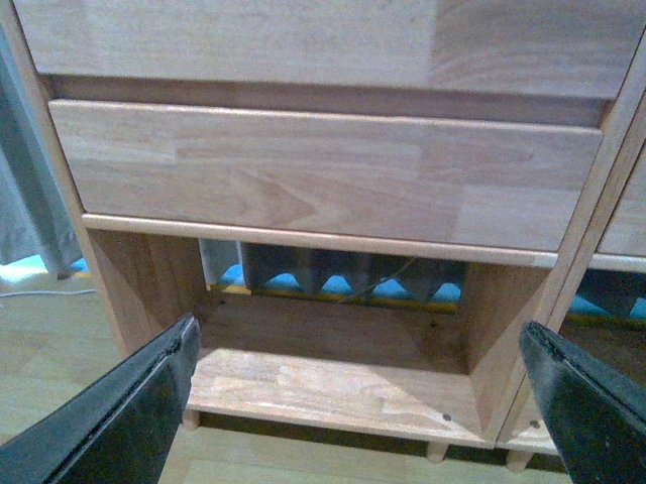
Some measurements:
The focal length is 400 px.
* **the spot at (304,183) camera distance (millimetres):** 422
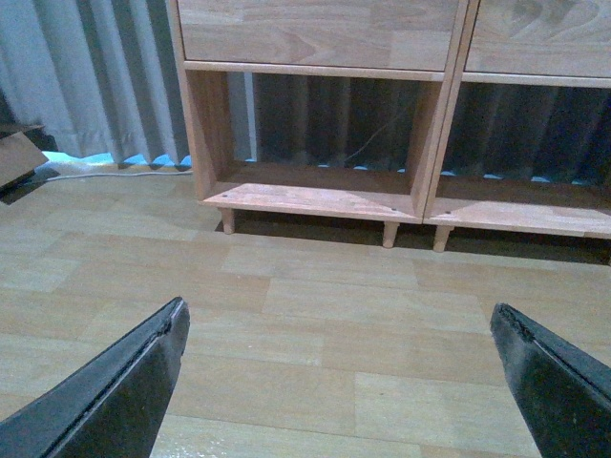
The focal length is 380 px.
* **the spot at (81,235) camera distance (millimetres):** 1131
